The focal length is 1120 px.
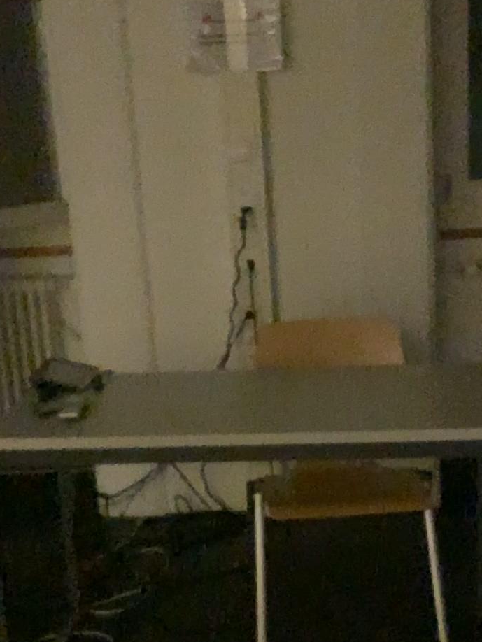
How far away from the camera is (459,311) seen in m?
4.26

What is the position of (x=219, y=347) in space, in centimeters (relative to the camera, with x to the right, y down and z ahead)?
(-7, 9, 380)

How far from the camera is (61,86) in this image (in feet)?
12.2

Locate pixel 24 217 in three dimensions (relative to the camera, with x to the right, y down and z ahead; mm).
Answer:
(-814, -390, 4313)

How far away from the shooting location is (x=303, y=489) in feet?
9.54

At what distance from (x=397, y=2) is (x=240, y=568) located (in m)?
1.85

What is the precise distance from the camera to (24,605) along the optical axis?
331 cm

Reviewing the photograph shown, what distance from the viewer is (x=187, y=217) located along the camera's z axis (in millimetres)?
3797

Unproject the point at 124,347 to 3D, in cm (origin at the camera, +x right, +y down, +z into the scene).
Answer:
(-40, 9, 385)

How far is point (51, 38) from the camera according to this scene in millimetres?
3706

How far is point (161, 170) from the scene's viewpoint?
12.4 feet

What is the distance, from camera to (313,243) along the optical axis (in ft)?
12.4

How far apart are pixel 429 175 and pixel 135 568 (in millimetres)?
1591

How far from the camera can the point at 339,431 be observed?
249 cm
